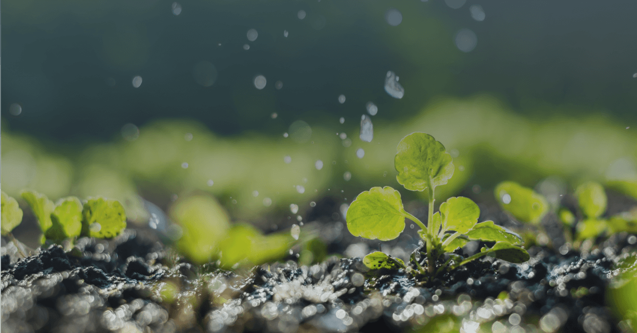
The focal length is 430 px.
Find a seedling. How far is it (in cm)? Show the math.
Location: (440, 225)
Opposite edges: (373, 187), (524, 261)
Size in the image = √((524 - 373)² + (261 - 187)²) = 168 px
True size ≈ 4.2 cm
Depth = focal length · true size / size in the image = 430 · 4.2 / 168 = 10.8 cm
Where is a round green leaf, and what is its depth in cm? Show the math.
Location: (422, 162)
Opposite edges: (399, 142), (445, 183)
Size in the image = √((445 - 399)² + (183 - 142)²) = 62 px
True size ≈ 1.5 cm
Depth = focal length · true size / size in the image = 430 · 1.5 / 62 = 10.4 cm
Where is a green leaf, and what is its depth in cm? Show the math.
Location: (199, 226)
Opposite edges: (196, 195), (204, 263)
Size in the image = √((204 - 196)² + (263 - 195)²) = 68 px
True size ≈ 1.9 cm
Depth = focal length · true size / size in the image = 430 · 1.9 / 68 = 12.0 cm
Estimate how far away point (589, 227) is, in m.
0.135
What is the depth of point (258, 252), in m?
0.116
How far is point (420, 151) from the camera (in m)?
0.106
